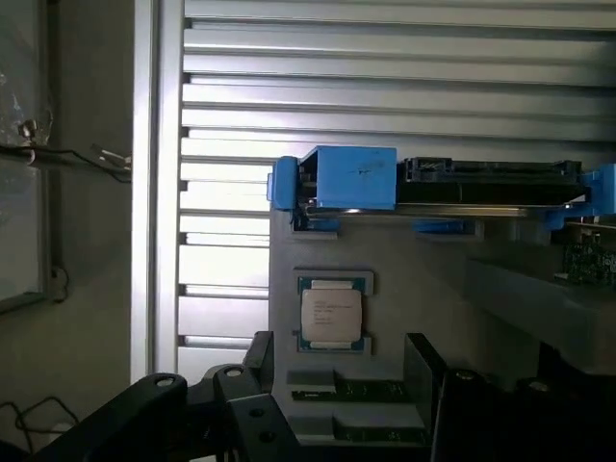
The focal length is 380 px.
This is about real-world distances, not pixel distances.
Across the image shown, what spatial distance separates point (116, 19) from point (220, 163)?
105.6cm

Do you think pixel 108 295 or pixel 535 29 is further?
pixel 108 295

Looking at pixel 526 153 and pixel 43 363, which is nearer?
pixel 526 153

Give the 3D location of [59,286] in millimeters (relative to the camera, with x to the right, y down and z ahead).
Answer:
(-728, 149, 1101)

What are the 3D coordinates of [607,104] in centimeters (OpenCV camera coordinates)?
(22.1, -9.6, 27.5)

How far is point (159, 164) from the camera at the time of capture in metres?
0.29

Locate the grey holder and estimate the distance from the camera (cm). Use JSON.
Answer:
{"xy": [434, 297], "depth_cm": 27.8}

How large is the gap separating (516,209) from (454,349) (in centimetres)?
17.5

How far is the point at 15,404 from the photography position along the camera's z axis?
1.16m

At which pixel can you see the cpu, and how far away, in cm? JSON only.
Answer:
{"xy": [333, 315], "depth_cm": 26.6}

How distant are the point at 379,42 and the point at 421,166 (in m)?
0.19

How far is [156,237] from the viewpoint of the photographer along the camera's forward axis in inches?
11.43

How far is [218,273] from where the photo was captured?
0.29 meters

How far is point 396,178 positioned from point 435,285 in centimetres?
17.7

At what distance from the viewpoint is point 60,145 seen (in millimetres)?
1076

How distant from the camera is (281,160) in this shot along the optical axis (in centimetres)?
11.7

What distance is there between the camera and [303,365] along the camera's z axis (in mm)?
281

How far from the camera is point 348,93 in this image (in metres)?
0.28
